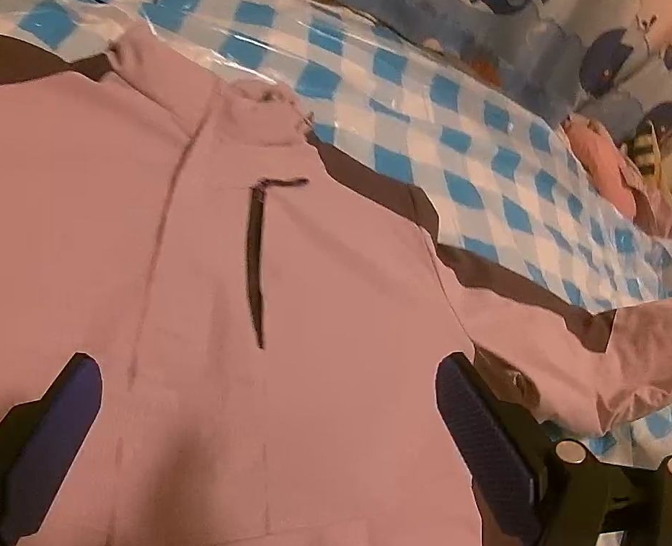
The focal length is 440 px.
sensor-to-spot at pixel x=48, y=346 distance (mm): 180
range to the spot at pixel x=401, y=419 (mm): 250
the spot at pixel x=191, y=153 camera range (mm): 312
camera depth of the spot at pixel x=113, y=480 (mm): 161
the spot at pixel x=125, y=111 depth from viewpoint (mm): 299
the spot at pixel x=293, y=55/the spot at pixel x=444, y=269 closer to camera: spot at pixel x=444, y=269
